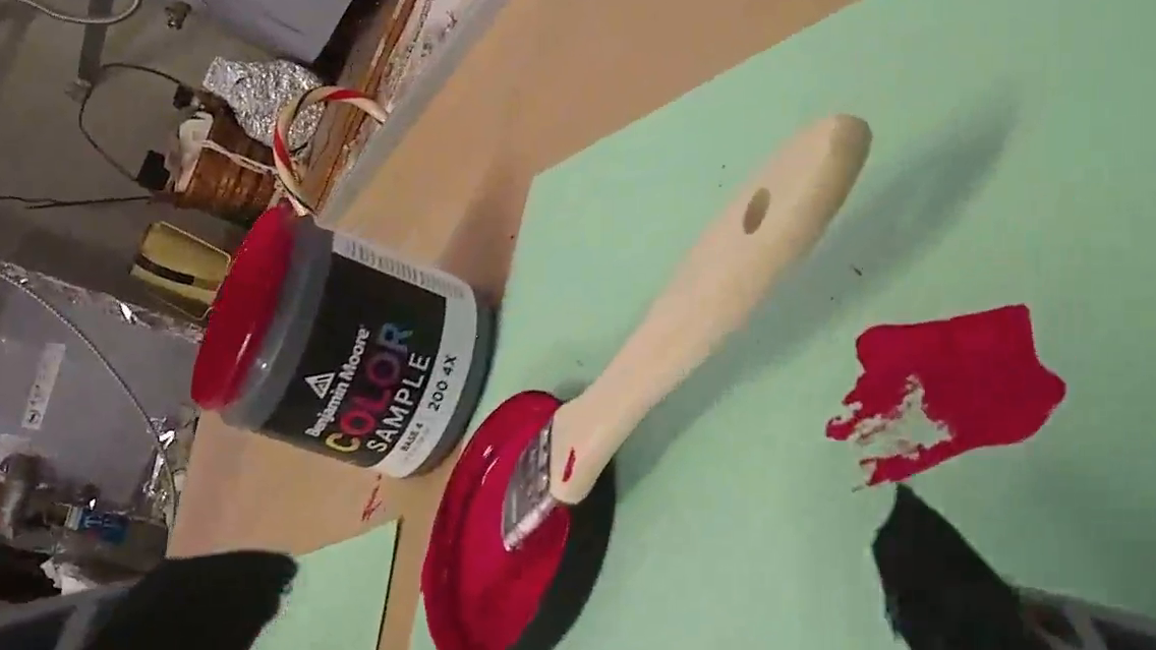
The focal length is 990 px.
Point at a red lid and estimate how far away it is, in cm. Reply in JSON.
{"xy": [246, 302], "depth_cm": 29.9}
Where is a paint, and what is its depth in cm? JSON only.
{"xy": [943, 387], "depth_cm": 16.3}
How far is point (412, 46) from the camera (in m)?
1.591
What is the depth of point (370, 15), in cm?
175.1
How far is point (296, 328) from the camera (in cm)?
28.9
